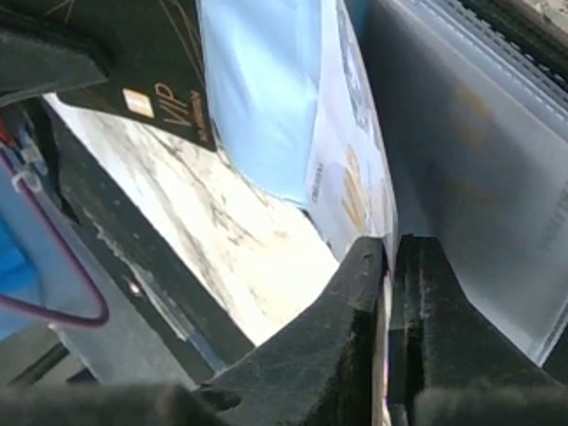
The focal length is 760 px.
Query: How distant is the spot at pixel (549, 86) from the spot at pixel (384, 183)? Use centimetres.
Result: 3.7cm
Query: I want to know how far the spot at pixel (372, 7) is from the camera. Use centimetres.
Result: 13.4cm
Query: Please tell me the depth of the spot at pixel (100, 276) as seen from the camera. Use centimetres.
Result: 54.0cm
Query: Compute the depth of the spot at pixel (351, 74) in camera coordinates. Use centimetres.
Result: 14.0cm
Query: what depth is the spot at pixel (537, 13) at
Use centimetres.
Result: 11.1cm
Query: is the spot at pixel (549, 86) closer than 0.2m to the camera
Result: yes
